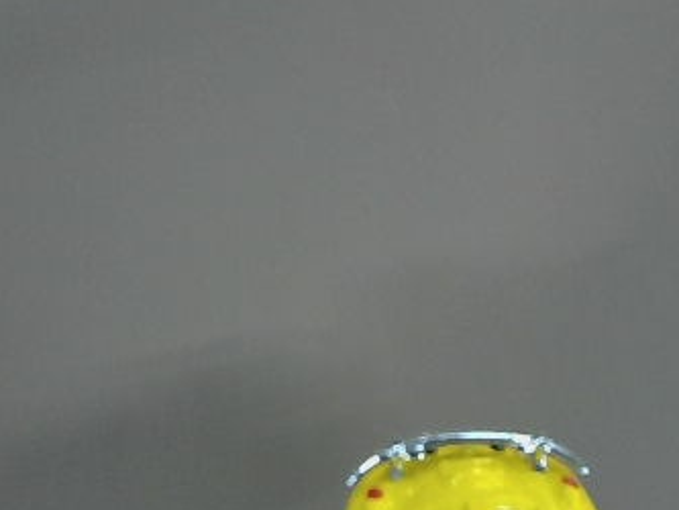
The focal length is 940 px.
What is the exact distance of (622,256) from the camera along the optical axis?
26.2cm

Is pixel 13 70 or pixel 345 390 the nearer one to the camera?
pixel 345 390

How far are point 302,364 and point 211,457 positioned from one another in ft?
0.118

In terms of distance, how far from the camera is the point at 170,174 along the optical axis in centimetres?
27.9

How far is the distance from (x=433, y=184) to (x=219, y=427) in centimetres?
9.1

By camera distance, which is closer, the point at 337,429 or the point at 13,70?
the point at 337,429

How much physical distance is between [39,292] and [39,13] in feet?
0.281

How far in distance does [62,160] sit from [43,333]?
0.051 m

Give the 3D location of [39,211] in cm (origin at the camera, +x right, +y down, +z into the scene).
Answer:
(-8.7, -1.3, 28.1)

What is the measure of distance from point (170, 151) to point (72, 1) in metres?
0.057

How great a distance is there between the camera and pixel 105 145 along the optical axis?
28.3 cm

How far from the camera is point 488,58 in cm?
27.4

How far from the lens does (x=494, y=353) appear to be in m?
0.262

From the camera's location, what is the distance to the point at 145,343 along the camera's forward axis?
27.2 centimetres

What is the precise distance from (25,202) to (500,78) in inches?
5.67

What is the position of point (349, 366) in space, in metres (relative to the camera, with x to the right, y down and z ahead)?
(0.003, 0.031, 0.266)

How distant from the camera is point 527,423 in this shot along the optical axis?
0.259 metres

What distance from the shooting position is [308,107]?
0.277m

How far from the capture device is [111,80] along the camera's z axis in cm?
28.5

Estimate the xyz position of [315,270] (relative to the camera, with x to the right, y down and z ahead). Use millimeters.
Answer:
(-7, 4, 270)
